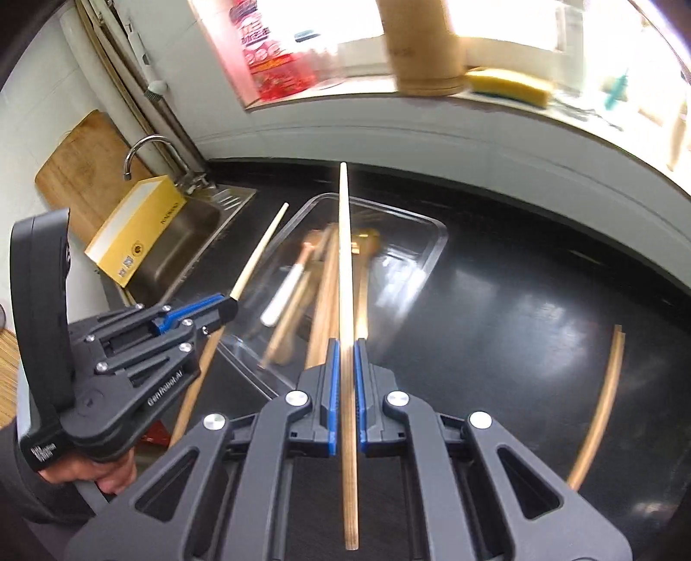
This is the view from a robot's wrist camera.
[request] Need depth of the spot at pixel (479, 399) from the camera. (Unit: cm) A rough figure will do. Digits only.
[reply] 23
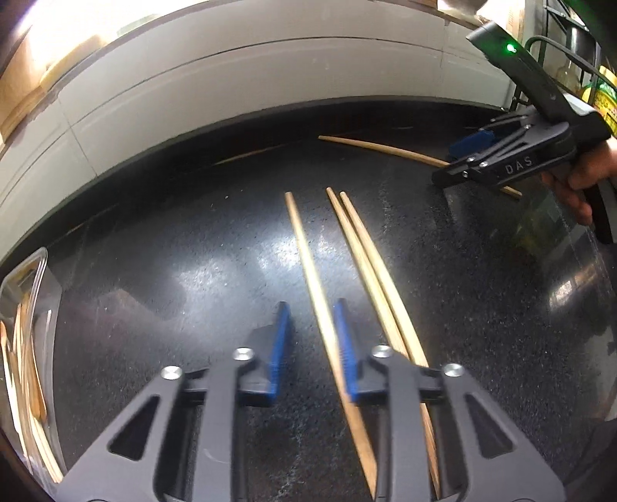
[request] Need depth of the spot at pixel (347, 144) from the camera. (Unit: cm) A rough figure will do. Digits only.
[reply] 23
